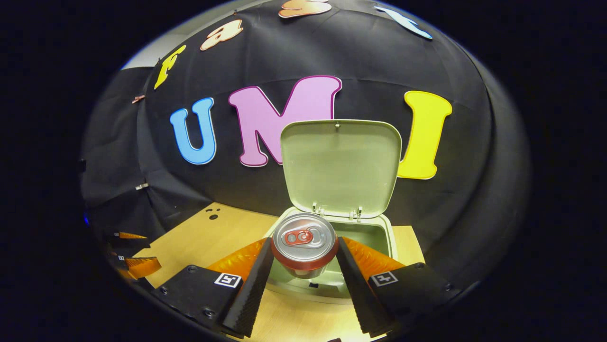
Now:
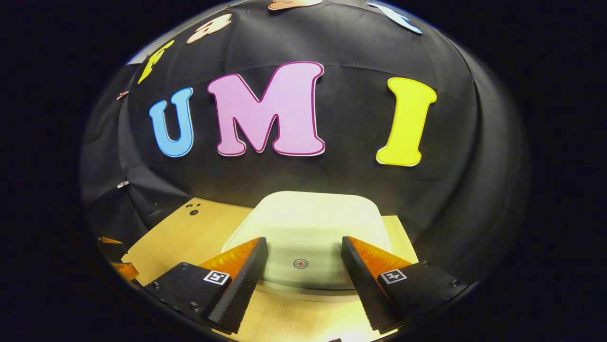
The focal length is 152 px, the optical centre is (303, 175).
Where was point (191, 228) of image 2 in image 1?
[210, 231]
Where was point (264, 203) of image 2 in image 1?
[286, 213]
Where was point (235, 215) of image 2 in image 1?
[255, 221]
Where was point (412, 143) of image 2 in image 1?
[428, 157]
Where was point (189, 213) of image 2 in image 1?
[209, 217]
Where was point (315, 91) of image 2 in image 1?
[334, 107]
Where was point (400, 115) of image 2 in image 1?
[416, 129]
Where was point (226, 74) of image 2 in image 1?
[246, 86]
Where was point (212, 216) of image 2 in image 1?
[231, 221]
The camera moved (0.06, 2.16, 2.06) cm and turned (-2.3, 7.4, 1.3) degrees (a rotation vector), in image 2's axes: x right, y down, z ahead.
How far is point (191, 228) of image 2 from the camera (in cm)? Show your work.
Same point in image 1: (210, 231)
Lens distortion: too large to triangulate
Depth: about 48.8 cm
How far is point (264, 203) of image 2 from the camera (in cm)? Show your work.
Same point in image 1: (286, 213)
Lens distortion: too large to triangulate
Depth: about 23.9 cm
